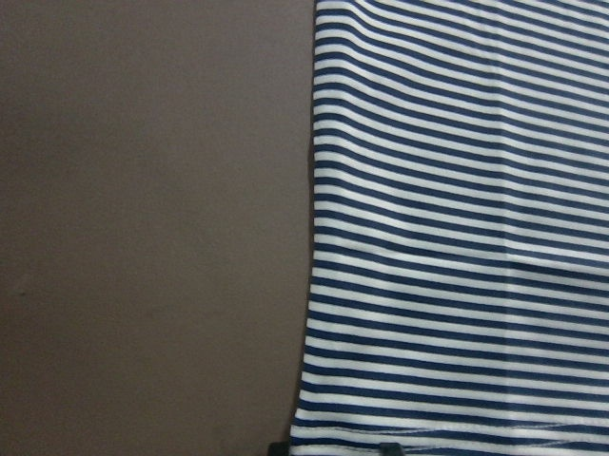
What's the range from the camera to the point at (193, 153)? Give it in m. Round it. Its depth is about 0.16 metres.
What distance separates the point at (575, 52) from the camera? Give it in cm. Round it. That's 21 centimetres.
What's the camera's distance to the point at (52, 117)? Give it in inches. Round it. Maybe 6 inches.
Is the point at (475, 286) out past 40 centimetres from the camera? No.
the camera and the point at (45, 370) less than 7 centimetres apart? No.
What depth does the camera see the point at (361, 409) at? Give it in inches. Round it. It's about 6 inches away.
